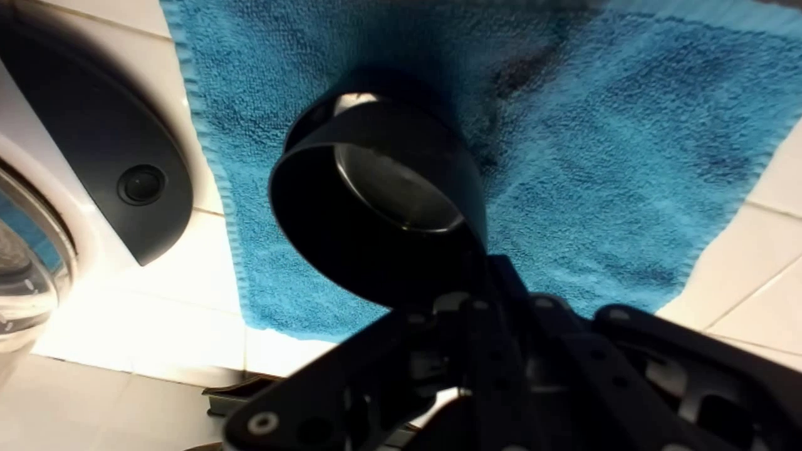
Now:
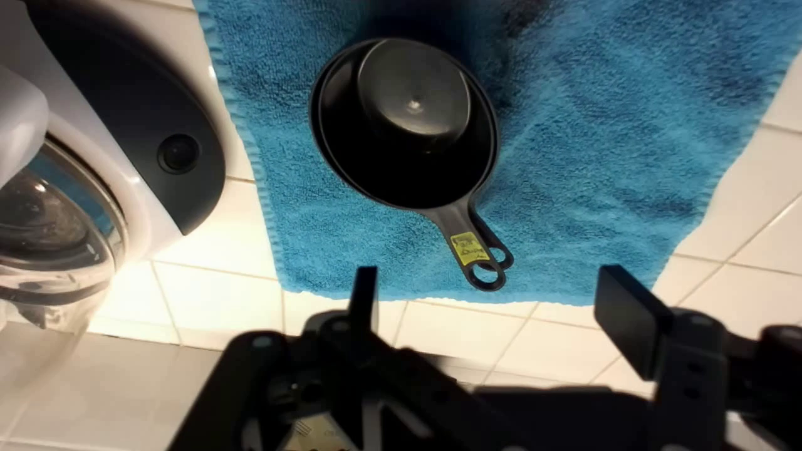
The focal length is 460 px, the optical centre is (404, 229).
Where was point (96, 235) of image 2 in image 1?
[36, 266]
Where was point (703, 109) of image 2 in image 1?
[690, 185]
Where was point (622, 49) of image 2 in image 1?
[612, 118]
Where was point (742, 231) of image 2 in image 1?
[720, 303]
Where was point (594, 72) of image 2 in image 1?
[582, 138]
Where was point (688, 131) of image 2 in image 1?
[674, 203]
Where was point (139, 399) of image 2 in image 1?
[80, 432]
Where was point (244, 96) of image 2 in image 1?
[218, 131]
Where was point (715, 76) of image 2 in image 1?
[703, 153]
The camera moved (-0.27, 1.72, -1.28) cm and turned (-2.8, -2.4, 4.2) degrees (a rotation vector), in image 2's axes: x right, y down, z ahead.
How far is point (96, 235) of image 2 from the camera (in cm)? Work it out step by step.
Same point in image 1: (36, 266)
Lens distortion: small
Without the rotation = (36, 266) rotated by (2.8, 2.4, -4.2) degrees = (71, 268)
Shift in y = 268 - 235 = 33 px
Pixels from centre = 268 - 229 = 39 px
Depth = (focal length * move down - pixels from centre * move ahead) / shift = (460 * 1.72 - 39 * (-1.28)) / 33 = (791.2 - (-49.92)) / 33 = 841.12 / 33 = 25.5 cm
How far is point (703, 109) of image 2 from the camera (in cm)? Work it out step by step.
Same point in image 1: (690, 185)
Lens distortion: small
Without the rotation = (690, 185) rotated by (2.8, 2.4, -4.2) degrees = (715, 138)
Shift in y = 138 - 109 = 29 px
Pixels from centre = 138 - 229 = -91 px
Depth = (focal length * move down - pixels from centre * move ahead) / shift = (460 * 1.72 - (-91) * (-1.28)) / 29 = (791.2 - 116.48) / 29 = 674.72 / 29 = 23.3 cm
